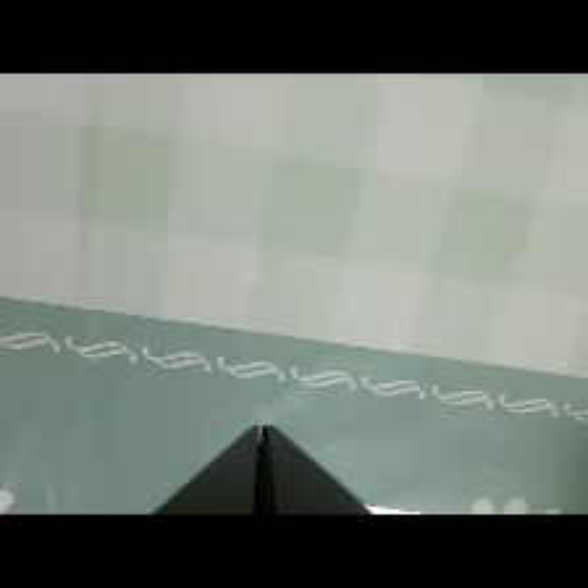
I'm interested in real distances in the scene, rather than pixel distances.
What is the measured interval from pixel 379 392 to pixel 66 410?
0.527 feet

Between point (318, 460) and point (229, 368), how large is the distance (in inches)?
2.88

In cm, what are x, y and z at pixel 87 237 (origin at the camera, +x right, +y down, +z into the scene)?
(-7.7, -4.1, 27.5)

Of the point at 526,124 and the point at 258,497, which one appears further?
the point at 526,124

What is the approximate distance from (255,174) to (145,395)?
0.401ft

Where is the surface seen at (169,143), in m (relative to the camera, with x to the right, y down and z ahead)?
(-0.038, -0.080, 0.263)

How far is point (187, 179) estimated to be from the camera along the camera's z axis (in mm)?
269

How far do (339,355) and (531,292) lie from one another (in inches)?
3.94

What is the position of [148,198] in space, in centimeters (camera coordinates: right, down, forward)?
(-4.8, -5.8, 27.0)

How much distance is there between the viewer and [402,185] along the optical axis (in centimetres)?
27.7

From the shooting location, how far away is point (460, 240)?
0.945ft

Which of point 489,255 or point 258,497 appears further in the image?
point 489,255

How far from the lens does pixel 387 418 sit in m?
0.319

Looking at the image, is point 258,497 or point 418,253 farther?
point 418,253

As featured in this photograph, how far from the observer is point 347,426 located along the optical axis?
31.9cm

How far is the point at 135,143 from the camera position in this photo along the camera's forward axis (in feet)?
0.860

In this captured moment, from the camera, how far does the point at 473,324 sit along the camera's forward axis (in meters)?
0.304

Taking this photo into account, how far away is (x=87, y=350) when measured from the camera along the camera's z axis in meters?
0.294

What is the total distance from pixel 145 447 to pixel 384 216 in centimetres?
16.8

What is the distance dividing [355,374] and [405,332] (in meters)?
0.033

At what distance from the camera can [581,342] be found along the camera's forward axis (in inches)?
12.28
